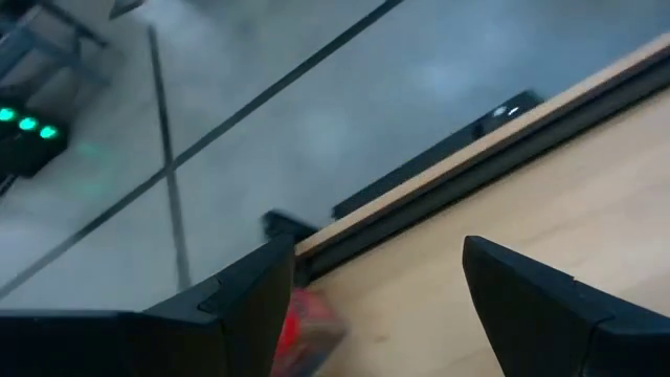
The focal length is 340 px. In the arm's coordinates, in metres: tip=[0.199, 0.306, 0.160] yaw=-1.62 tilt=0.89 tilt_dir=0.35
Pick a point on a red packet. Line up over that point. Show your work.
Red packet: at (305, 327)
Spot straight below the gripper: (451, 308)
Gap right in the picture ≈ -0.083 m
Gap up in the picture ≈ -0.014 m
Picture right, in the arm's axes = (cos(yaw), sin(yaw)) = (cos(-1.62), sin(-1.62)) = (-0.049, -0.999)
Picture up, in the arm's axes = (-sin(yaw), cos(yaw)) = (0.999, -0.049)
Move = gap right × picture right + gap up × picture up = -0.083 × (-0.049, -0.999) + (-0.014) × (0.999, -0.049) = (-0.010, 0.084) m
New position = tip + move = (0.199, 0.306) + (-0.010, 0.084) = (0.189, 0.390) m
Length of the move = √((-0.010)² + 0.084²) = 0.085 m
Lined up already (within 0.02 m)? 0.085 ≥ 0.02, so no
